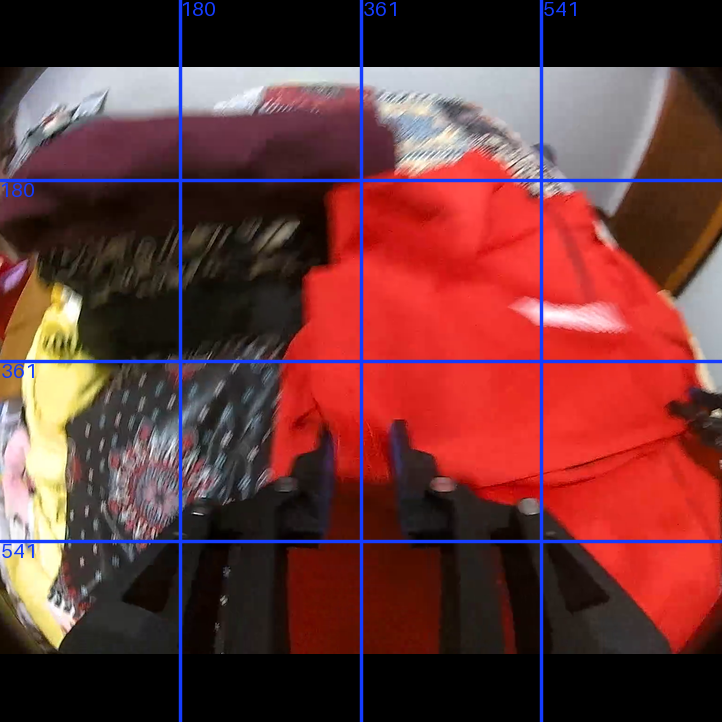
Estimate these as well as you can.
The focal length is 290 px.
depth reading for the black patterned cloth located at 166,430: 6.5 inches.
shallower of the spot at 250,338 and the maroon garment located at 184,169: The maroon garment located at 184,169.
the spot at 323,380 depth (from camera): 5.0 inches.
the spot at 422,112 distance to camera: 17.8 inches.
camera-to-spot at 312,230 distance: 6.6 inches.
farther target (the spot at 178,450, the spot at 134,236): The spot at 178,450.
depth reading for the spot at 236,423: 7.5 inches.
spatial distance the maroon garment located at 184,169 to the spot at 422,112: 24.7 inches.
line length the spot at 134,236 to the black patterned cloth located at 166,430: 5.2 inches.
